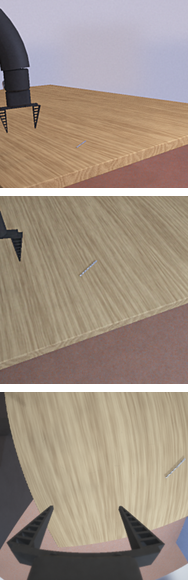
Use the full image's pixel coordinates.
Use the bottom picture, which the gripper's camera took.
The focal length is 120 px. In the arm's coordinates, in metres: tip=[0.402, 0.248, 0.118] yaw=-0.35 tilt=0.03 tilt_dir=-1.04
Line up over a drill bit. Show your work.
Drill bit: at (181, 462)
Spot straight below the gripper: (85, 481)
Gap right in the picture ≈ 0.190 m
Gap up in the picture ≈ 0.045 m
Picture right, in the arm's axes = (cos(yaw), sin(yaw)) = (cos(-0.35), sin(-0.35)) = (0.939, -0.343)
Picture up, in the arm's axes = (-sin(yaw), cos(yaw)) = (0.343, 0.939)
Move = gap right * picture right + gap up * picture up = 0.190 * (0.939, -0.343) + 0.045 * (0.343, 0.939) = (0.194, -0.023) m
New position = tip + move = (0.402, 0.248) + (0.194, -0.023) = (0.596, 0.225) m
Distance to move = sqrt(0.194^2 + (-0.023)^2) = 0.195 m
Lined up already (within 0.02 m)? 0.195 >= 0.02, so no
